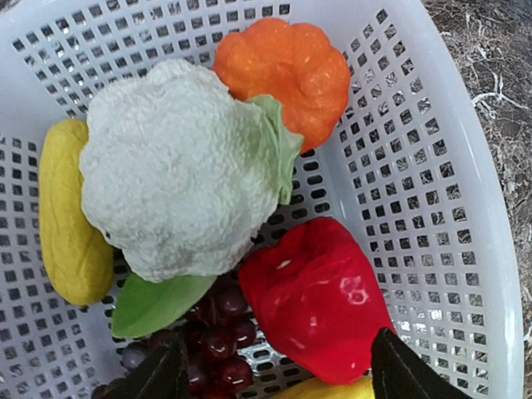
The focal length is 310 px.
**Question:** What's the left-right and up-down distance between where the gripper is pointing and the cauliflower seen at x=186, y=164? Tell me briefly.
**Answer:** You'd go 0.033 m to the left and 0.049 m up.

**Question:** Is the red pepper seen at x=310, y=287 to your left, gripper-wise? Yes or no?
**Answer:** No

**Question:** With 0.02 m more along my pointing direction, would I still be short of the red pepper seen at x=310, y=287? Yes or no?
**Answer:** Yes

**Question:** Report the distance the cauliflower seen at x=186, y=164 lies ahead of the fingertips along the gripper's heading. Tell me briefly.
**Answer:** It's 0.037 m.

